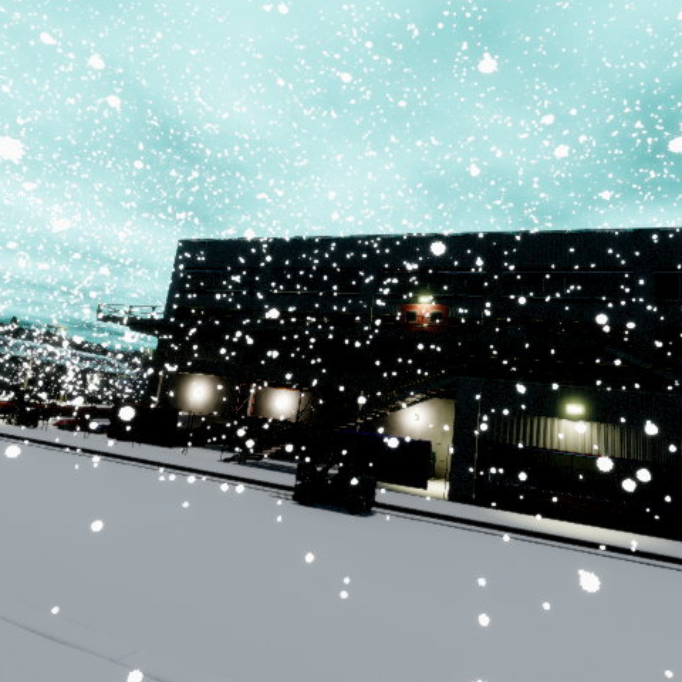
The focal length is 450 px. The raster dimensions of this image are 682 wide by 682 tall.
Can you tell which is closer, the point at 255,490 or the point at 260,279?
the point at 255,490

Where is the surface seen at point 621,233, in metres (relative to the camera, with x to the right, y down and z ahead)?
(16.03, -6.14, 24.80)

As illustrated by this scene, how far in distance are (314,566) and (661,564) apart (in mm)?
9863

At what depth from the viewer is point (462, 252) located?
2813 cm

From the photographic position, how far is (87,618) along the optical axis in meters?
6.36

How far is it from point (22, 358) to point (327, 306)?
191 feet

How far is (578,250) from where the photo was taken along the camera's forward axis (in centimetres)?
2550

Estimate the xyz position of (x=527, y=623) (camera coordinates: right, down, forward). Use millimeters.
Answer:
(3166, 4735, 7583)

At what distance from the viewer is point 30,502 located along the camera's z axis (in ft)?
39.5

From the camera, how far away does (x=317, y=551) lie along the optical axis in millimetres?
10336

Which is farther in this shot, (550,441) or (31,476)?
(550,441)

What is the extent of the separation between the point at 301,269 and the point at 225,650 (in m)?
28.0

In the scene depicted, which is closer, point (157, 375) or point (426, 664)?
point (426, 664)

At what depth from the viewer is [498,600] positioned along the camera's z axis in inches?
334

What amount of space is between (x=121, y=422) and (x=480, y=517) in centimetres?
1858

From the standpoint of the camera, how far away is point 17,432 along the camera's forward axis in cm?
2437

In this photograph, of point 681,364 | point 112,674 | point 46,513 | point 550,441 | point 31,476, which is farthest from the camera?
point 681,364

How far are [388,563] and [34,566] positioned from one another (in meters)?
6.56

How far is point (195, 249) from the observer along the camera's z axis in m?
36.4

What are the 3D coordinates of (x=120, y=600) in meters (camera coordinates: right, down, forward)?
(-3.22, 3.80, 7.00)

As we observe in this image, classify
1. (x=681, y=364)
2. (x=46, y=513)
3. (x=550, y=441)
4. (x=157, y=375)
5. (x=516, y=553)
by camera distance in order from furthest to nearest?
(x=157, y=375) > (x=681, y=364) > (x=550, y=441) > (x=516, y=553) > (x=46, y=513)

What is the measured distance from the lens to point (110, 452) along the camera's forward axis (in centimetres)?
2068

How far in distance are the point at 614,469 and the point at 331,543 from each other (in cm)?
1149
